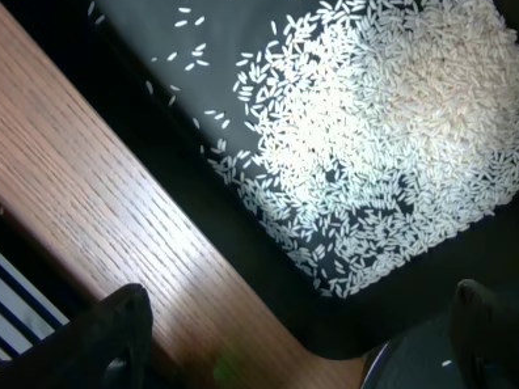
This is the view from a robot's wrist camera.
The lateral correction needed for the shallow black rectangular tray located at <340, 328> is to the right.
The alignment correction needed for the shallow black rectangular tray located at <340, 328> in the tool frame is 0.02m right and 0.13m down.
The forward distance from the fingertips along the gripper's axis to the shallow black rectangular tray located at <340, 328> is 0.11m.
